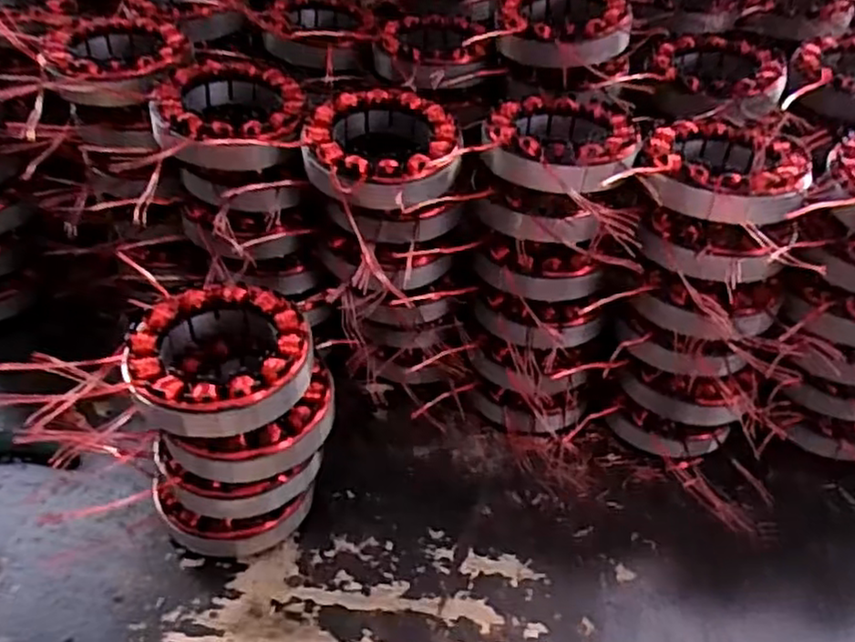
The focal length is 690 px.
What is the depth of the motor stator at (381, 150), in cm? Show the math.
Edge pixels: (301, 145), (462, 145)
Real size ≈ 8.9 cm
Size in the image = 462 - 301 = 161 px
Depth = focal length · real size / size in the image = 690 · 8.9 / 161 = 38.1 cm
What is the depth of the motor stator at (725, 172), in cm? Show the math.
Edge pixels: (642, 147), (807, 189)
Real size ≈ 9.3 cm
Size in the image = √((807 - 642)² + (189 - 147)²) = 170 px
Depth = focal length · real size / size in the image = 690 · 9.3 / 170 = 37.7 cm
